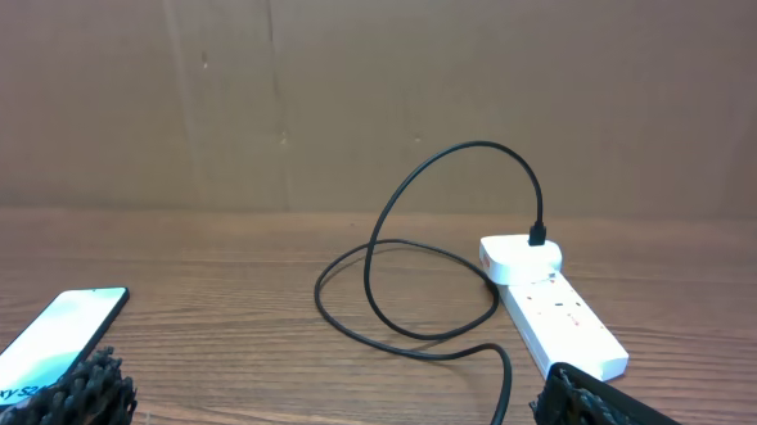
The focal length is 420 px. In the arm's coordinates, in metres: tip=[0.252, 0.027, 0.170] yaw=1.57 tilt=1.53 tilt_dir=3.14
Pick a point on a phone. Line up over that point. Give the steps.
Phone: at (61, 335)
Going straight down, the gripper lands: below the image
Offset right in the image ≈ -0.270 m
Offset up in the image ≈ 0.229 m
Image right, in the arm's axes = (cos(yaw), sin(yaw)) = (cos(1.57), sin(1.57)) = (0.001, 1.000)
Image up, in the arm's axes = (-sin(yaw), cos(yaw)) = (-1.000, 0.001)
Move = offset right × image right + offset up × image up = -0.270 × (0.001, 1.000) + 0.229 × (-1.000, 0.001) = (-0.229, -0.270) m
Target = tip + move = (0.252, 0.027) + (-0.229, -0.270) = (0.023, -0.243) m
Distance to move = √((-0.229)² + (-0.270)²) = 0.354 m
Lined up to begin with (within 0.02 m)? 0.354 ≥ 0.02, so no
